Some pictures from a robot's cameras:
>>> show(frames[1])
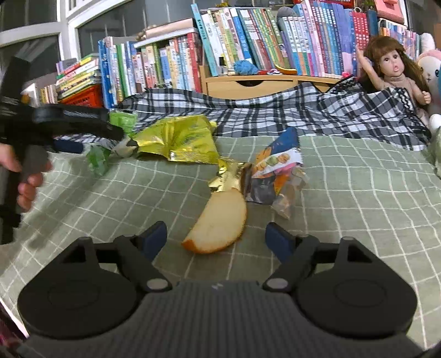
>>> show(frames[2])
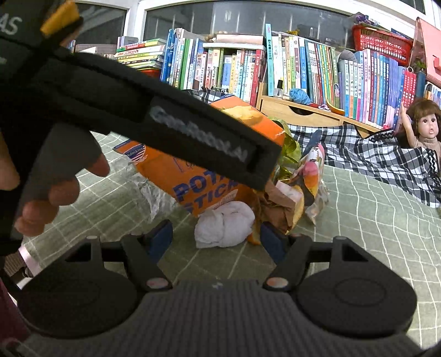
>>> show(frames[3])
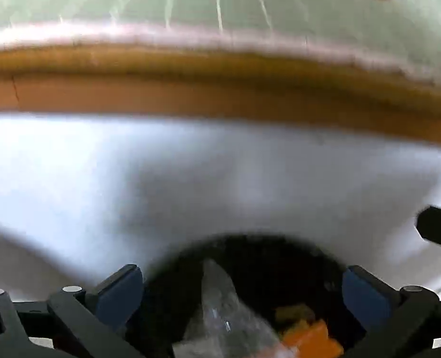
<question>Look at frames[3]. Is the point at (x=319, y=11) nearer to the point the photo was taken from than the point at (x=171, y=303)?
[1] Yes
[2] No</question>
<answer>[1] Yes</answer>
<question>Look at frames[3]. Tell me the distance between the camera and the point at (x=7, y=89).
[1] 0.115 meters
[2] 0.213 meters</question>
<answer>[2] 0.213 meters</answer>
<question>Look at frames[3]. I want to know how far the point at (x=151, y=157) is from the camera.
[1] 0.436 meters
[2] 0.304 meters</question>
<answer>[2] 0.304 meters</answer>
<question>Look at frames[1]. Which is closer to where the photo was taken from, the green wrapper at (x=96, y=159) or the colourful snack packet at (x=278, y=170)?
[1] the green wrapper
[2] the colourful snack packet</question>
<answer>[2] the colourful snack packet</answer>
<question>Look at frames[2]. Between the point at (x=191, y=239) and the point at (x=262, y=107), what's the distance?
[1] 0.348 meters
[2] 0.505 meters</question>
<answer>[2] 0.505 meters</answer>
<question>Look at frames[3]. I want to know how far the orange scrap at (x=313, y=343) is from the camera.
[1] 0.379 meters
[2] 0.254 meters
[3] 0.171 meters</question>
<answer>[1] 0.379 meters</answer>
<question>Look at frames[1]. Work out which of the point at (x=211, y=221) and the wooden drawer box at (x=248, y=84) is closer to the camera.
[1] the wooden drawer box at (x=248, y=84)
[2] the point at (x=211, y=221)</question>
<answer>[2] the point at (x=211, y=221)</answer>
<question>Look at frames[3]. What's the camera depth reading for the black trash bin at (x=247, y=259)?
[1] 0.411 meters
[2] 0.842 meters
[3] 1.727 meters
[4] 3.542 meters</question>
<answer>[1] 0.411 meters</answer>
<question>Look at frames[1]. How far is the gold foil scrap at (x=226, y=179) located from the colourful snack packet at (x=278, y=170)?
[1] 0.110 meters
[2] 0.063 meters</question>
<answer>[2] 0.063 meters</answer>
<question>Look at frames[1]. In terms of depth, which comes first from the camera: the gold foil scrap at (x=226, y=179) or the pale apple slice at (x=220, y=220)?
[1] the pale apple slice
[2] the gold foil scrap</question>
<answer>[1] the pale apple slice</answer>
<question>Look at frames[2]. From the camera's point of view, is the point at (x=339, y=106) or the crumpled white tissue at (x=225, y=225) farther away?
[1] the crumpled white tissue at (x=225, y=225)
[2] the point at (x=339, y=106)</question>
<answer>[2] the point at (x=339, y=106)</answer>
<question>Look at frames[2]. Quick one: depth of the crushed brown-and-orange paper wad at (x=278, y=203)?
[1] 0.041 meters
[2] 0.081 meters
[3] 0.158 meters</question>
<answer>[3] 0.158 meters</answer>
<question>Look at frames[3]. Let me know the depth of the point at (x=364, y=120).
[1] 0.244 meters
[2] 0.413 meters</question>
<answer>[1] 0.244 meters</answer>
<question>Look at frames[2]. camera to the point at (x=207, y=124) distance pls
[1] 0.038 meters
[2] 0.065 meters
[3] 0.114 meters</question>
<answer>[2] 0.065 meters</answer>
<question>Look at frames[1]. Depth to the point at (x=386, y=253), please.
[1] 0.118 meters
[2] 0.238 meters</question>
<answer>[1] 0.118 meters</answer>
